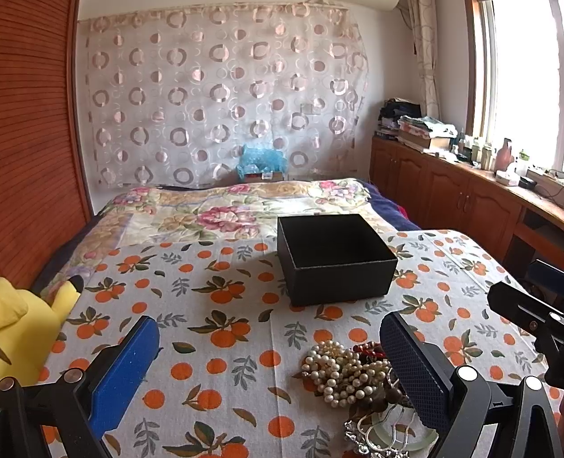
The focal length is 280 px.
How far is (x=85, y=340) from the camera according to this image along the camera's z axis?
0.776 feet

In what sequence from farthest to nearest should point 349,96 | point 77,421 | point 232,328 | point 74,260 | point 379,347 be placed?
point 349,96, point 74,260, point 232,328, point 379,347, point 77,421

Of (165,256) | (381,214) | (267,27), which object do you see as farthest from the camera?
(267,27)

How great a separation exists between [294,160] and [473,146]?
1398mm

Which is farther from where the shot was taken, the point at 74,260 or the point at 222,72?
the point at 222,72

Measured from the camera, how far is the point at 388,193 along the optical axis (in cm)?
213.3

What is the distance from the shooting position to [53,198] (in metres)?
0.811

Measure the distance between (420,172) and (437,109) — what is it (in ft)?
2.160

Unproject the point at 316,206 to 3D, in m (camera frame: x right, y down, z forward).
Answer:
(0.168, -0.112, 1.339)

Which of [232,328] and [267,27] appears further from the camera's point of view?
[267,27]

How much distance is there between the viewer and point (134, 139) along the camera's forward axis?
72.46 inches

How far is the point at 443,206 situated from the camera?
1526 mm

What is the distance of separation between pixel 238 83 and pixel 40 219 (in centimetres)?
164.7

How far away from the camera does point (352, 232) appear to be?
41.3cm

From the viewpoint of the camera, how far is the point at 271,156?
6.822 feet

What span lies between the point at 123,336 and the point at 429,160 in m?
1.867

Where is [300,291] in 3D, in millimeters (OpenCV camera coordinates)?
(21, 70, 301)

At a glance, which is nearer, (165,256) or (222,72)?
(165,256)

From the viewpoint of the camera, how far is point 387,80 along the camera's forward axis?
203.2 cm

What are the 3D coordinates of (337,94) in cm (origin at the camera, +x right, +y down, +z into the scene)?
(45.7, -108.1, 200.5)

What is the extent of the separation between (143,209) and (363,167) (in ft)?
6.055

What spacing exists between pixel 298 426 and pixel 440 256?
36.6 centimetres

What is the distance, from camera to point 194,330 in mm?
274
